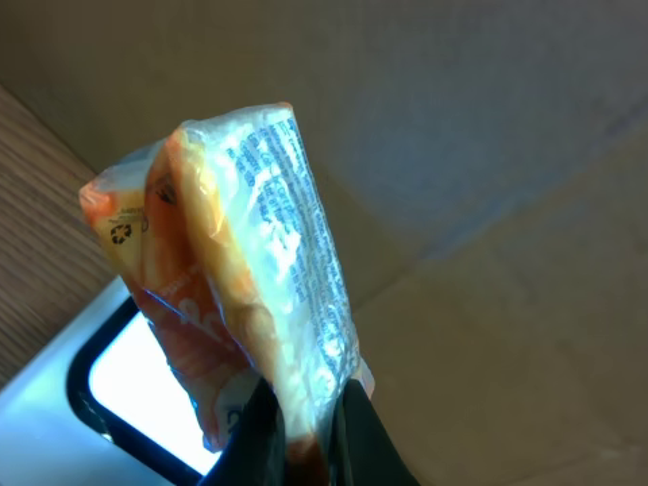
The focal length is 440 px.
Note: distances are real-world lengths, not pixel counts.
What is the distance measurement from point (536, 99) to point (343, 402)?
0.481ft

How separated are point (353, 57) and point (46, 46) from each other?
0.603ft

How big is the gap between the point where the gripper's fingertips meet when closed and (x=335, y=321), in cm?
1.7

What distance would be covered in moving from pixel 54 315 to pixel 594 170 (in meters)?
0.241

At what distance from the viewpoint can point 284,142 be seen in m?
0.093

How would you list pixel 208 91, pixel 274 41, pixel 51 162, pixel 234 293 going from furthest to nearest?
1. pixel 51 162
2. pixel 208 91
3. pixel 274 41
4. pixel 234 293

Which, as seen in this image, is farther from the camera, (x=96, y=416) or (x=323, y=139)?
(x=323, y=139)

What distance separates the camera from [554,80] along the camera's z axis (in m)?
0.164

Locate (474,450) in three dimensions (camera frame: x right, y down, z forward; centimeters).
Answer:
(9.2, 12.7, 26.7)

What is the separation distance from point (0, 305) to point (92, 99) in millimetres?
128

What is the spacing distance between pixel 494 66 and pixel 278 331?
0.476 feet

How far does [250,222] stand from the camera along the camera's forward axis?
0.253 ft

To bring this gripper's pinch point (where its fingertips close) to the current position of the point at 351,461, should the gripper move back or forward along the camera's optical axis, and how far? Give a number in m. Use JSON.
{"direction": "back", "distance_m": 0.033}

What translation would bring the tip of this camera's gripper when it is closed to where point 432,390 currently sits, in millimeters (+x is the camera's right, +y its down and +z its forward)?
(64, 53, 163)

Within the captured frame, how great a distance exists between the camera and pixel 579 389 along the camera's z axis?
0.220 metres

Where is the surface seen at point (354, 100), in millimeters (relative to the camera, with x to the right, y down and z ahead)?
(14, -64, 197)

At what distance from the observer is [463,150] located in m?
0.189

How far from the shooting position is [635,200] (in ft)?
0.565

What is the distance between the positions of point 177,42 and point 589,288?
8.95 inches

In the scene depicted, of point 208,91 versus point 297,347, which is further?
point 208,91

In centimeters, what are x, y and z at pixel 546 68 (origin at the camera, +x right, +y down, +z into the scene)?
(8.3, -6.6, 16.3)

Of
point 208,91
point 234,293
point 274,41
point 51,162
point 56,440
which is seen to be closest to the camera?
point 234,293

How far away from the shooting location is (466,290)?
21.9cm

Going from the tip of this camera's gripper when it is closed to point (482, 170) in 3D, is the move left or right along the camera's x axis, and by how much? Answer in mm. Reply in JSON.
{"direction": "right", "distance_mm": 69}

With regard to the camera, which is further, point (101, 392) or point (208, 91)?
point (208, 91)

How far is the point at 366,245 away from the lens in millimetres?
228

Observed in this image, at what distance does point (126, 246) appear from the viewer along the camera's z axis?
0.085 m
